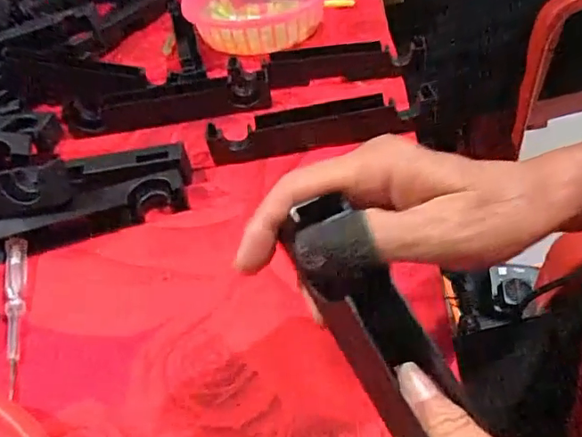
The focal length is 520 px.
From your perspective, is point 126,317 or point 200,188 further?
point 200,188

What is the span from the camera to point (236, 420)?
290mm

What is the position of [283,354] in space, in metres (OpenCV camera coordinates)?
(-0.004, 0.082, 0.315)

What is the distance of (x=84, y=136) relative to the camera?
523 mm

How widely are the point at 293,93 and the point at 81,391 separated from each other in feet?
1.109

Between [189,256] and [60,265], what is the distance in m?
0.094

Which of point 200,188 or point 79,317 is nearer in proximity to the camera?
point 79,317

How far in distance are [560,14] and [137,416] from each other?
650 mm

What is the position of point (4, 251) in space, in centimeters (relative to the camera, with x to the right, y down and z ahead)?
(-21.1, 2.4, 39.7)

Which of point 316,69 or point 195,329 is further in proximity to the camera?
point 316,69

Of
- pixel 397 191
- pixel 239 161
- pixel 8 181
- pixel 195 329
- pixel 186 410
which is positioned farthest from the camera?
pixel 239 161

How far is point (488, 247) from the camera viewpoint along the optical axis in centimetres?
20.7

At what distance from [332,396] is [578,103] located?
2.330 feet

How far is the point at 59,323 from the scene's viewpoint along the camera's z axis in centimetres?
35.6

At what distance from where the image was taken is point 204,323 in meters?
0.340

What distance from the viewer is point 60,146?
51.1 centimetres

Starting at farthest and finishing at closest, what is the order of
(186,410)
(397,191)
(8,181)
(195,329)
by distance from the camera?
(8,181)
(195,329)
(186,410)
(397,191)

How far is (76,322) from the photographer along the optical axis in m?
0.354

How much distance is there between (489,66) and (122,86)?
499 mm

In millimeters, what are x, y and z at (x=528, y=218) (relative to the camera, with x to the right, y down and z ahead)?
(100, 0, 213)

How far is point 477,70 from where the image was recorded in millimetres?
729

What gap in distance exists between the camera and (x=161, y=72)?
0.605m

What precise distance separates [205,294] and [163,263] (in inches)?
1.91
